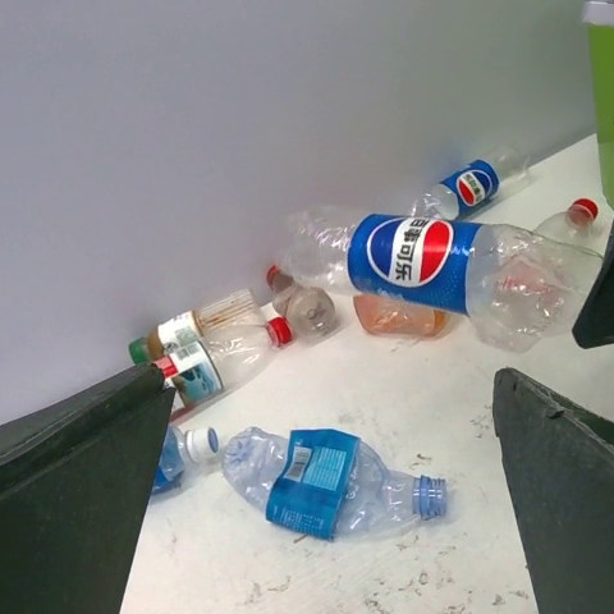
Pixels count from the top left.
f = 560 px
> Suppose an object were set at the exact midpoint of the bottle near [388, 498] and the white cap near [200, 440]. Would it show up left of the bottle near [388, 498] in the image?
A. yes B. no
A
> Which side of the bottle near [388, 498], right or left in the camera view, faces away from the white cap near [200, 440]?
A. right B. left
A
